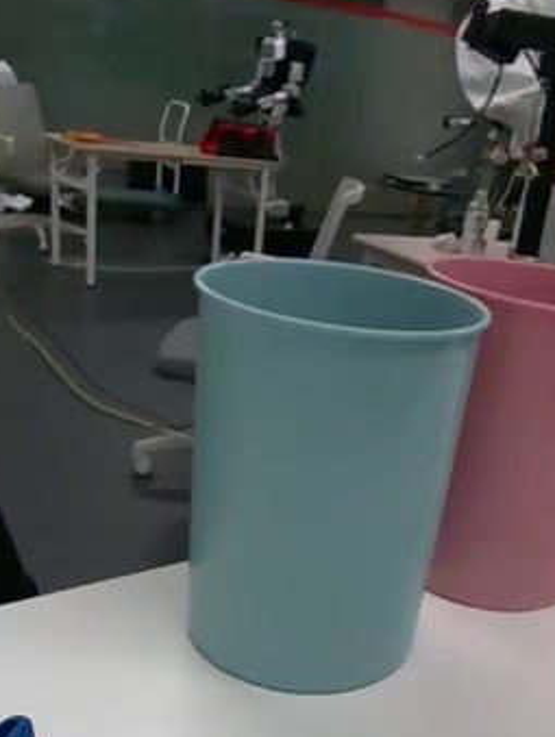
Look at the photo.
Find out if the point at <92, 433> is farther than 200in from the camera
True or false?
false
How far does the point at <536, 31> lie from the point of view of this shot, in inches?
About 43.3in.
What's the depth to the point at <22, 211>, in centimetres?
I'd say 470.6cm.
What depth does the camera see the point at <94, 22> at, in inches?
Estimated at 204.3in.
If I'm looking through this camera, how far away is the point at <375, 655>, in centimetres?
Roughly 44.2cm.
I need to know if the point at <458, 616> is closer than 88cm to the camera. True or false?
true
